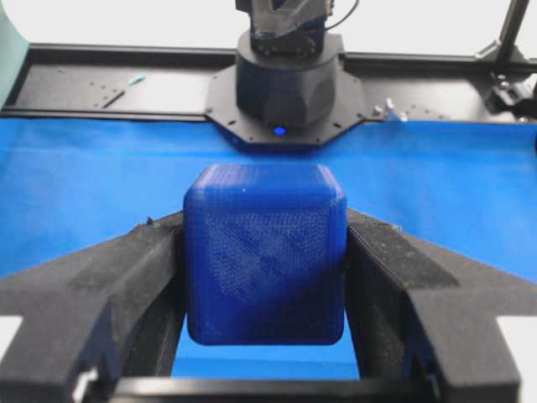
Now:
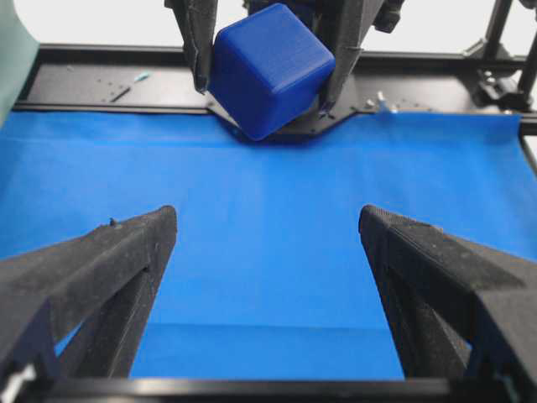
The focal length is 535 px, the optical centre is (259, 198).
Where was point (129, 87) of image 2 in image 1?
[124, 91]
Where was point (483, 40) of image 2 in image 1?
[497, 42]
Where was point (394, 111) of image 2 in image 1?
[404, 118]
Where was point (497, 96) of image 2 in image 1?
[511, 101]
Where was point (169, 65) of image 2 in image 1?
[166, 67]
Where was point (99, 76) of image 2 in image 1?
[92, 79]
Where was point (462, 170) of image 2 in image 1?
[476, 184]
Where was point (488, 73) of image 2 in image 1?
[502, 77]
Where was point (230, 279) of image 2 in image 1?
hidden
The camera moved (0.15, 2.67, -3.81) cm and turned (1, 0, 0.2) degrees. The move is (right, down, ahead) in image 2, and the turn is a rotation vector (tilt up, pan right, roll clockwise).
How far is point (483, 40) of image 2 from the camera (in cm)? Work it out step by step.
In image 1: (497, 42)
Lens distortion: small
Without the rotation = (497, 42) rotated by (-1, 0, -0.2) degrees = (495, 51)
Parallax in x = 495 - 483 = 12 px
Pixels from centre = 495 - 259 = 236 px
Depth = (focal length * move right - pixels from centre * move ahead) / parallax = (535 * 0.15 - 236 * (-3.81)) / 12 = (80.25 - (-899.16)) / 12 = 979.41 / 12 = 81.6 cm
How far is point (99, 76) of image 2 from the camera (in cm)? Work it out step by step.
In image 1: (92, 79)
Lens distortion: small
Without the rotation = (92, 79) rotated by (-1, 0, -0.2) degrees = (92, 89)
Parallax in y = 89 - 76 = 13 px
Pixels from centre = 89 - 198 = -109 px
Depth = (focal length * move down - pixels from centre * move ahead) / parallax = (535 * 2.67 - (-109) * (-3.81)) / 13 = (1428.45 - 415.29) / 13 = 1013.16 / 13 = 77.9 cm
